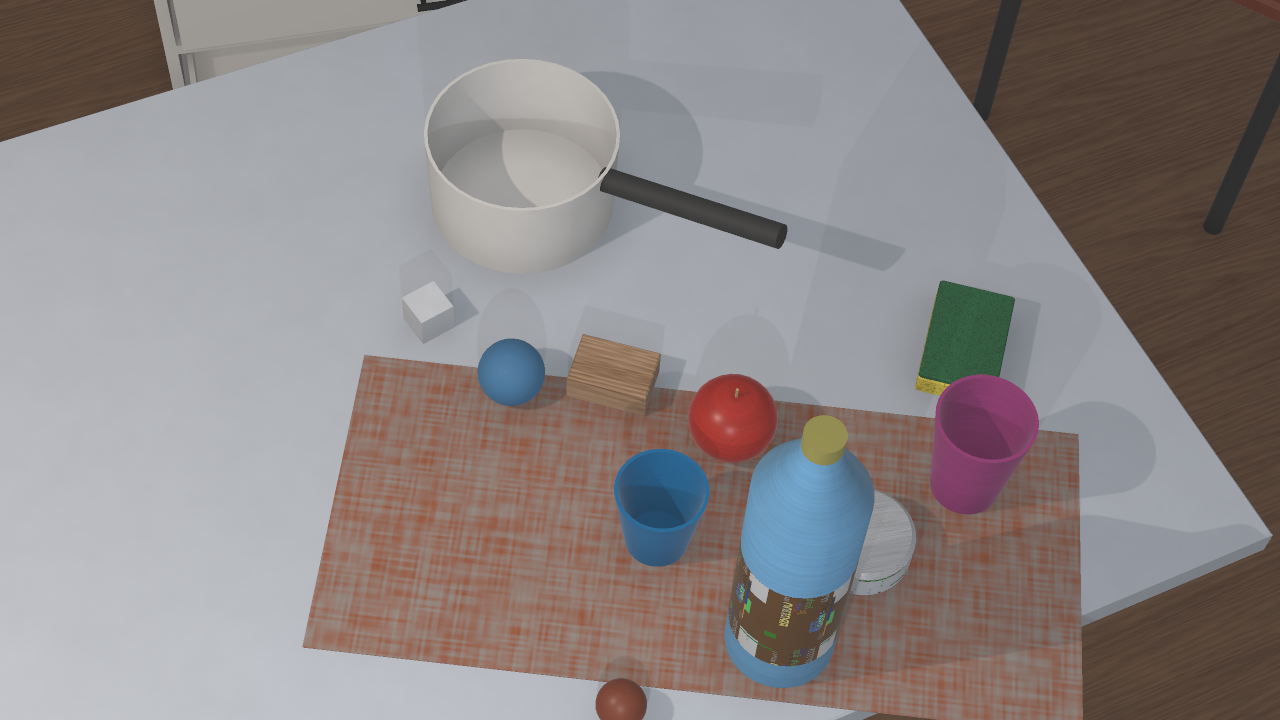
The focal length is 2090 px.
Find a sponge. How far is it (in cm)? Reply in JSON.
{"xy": [964, 336], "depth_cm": 179.7}
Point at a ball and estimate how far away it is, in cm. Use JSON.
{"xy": [621, 700], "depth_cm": 158.4}
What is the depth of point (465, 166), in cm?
190.5
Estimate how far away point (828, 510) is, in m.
1.43
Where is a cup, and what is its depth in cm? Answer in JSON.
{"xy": [660, 504], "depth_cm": 170.9}
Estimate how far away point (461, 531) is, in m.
1.70
